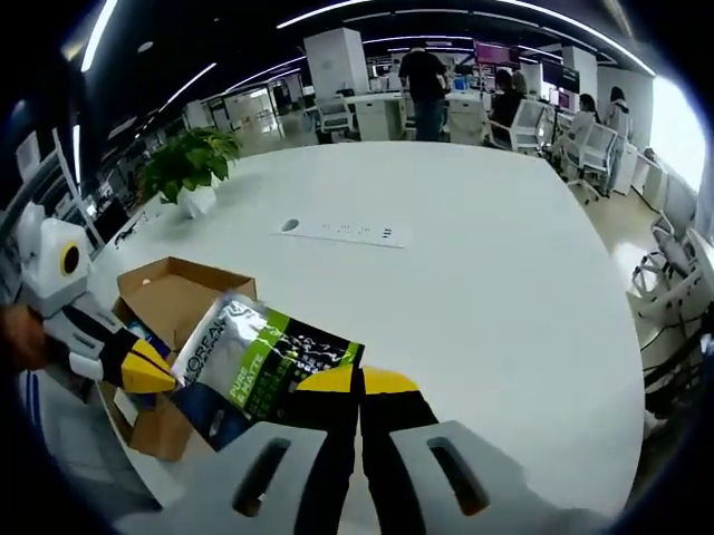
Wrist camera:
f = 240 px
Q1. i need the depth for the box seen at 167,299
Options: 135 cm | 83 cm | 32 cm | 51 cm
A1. 32 cm

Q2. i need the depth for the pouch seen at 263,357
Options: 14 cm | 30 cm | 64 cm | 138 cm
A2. 14 cm

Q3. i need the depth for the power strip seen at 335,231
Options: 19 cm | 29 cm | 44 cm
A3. 44 cm

